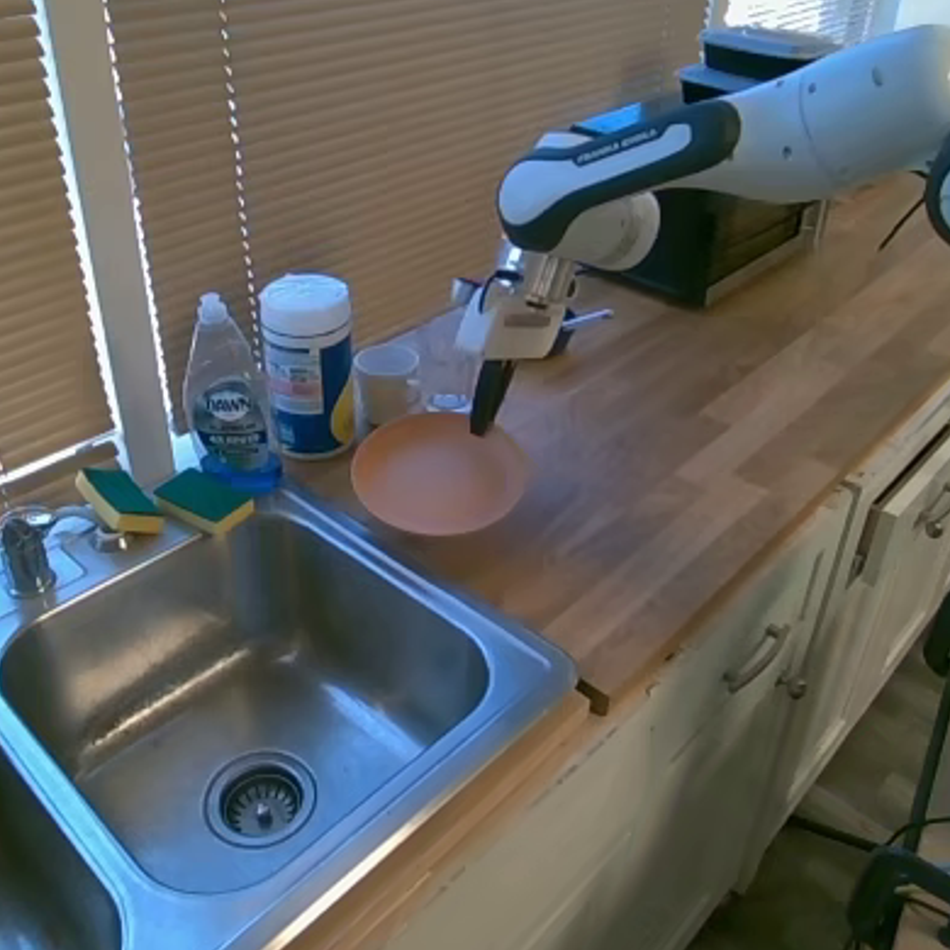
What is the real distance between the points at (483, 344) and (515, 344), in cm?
8.0
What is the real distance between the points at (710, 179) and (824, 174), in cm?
8.9
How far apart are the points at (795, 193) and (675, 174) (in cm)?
10.0
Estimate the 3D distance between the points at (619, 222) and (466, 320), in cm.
18.5
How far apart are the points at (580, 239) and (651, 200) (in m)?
0.10
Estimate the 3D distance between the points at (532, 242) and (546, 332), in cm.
23.6
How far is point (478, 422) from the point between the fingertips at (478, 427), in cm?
1.2
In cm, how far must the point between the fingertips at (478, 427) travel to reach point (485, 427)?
1.3
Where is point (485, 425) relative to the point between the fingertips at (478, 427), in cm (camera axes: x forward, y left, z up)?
-1.3, -0.7, 0.3
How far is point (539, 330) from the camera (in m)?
1.14
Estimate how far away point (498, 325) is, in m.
1.04
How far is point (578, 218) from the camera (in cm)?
91.4
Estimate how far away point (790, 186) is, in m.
0.82
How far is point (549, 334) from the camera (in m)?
1.17
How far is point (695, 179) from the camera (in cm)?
83.6
